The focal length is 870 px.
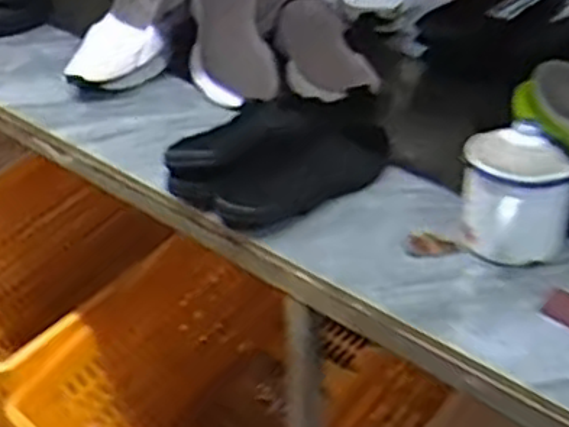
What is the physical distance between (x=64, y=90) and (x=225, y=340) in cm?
72.4

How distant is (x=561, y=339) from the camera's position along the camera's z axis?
0.767m

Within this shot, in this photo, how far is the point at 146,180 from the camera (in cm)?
101.4

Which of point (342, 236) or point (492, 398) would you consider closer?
point (492, 398)

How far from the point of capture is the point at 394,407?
4.400 ft

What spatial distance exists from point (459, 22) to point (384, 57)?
0.122 metres

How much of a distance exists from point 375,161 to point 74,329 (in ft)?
2.079

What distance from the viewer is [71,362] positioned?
4.572 ft

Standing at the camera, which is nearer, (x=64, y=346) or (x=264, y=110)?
(x=264, y=110)

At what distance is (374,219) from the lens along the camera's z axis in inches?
36.98

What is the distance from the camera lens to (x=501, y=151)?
2.735 feet

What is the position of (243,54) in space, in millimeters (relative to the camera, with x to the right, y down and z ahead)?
(-58, -229, 1259)

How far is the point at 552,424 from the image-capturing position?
70.7cm

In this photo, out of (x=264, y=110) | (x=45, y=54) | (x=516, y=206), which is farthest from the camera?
(x=45, y=54)

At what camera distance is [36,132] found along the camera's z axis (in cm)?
113.7

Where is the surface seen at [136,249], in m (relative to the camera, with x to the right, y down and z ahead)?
(-0.341, 0.084, 2.017)

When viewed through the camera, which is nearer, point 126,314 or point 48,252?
point 126,314

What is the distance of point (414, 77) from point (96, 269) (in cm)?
103.5

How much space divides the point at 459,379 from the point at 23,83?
78.7 cm

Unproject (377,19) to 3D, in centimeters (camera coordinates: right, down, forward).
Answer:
(14.3, -29.8, 134.8)

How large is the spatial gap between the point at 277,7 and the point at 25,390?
738mm

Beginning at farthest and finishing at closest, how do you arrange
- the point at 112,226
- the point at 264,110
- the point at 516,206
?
the point at 112,226 > the point at 264,110 > the point at 516,206

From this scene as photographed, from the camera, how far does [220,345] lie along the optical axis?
5.829ft
